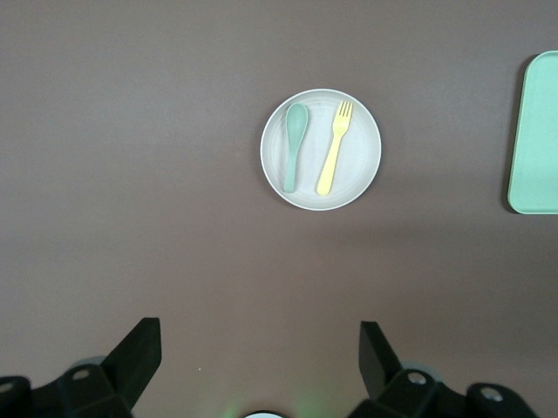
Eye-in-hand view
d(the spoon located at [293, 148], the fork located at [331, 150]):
6.5 centimeters
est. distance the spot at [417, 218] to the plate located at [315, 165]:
20.7 centimeters
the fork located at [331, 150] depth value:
57.4 centimeters
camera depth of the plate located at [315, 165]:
58.5 centimeters
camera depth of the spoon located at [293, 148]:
57.1 centimeters
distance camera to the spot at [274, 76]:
56.1 centimeters
